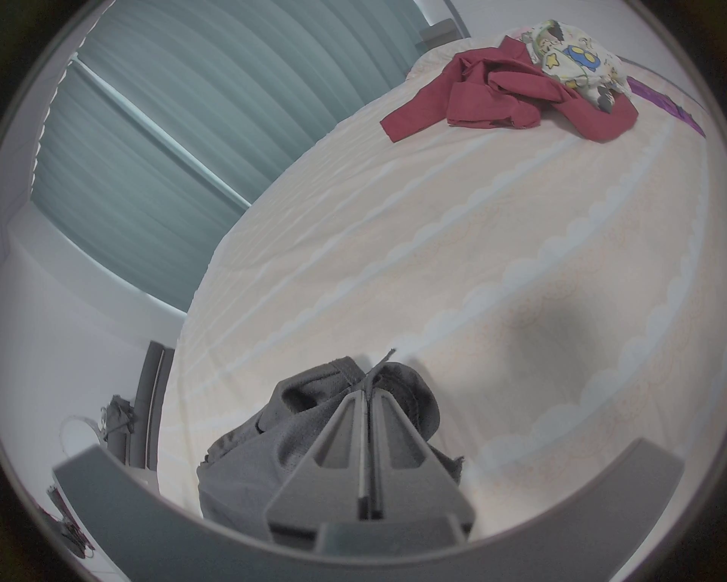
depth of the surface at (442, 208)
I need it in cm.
About 15.9 cm.

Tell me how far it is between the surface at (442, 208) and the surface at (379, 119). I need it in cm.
About 49.9 cm.

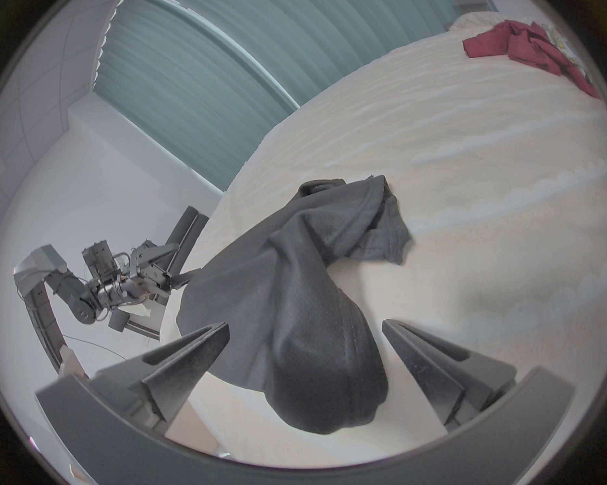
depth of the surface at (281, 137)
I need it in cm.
About 66.6 cm.

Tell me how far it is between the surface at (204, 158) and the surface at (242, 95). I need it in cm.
About 96.0 cm.

